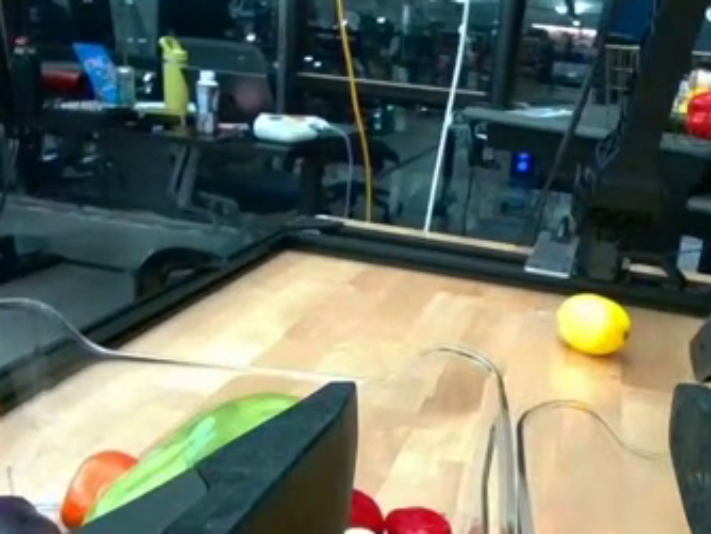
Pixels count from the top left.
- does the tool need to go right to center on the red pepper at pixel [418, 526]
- nope
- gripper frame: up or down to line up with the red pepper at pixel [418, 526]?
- down
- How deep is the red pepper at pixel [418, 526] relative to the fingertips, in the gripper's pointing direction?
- approx. 6.6 in
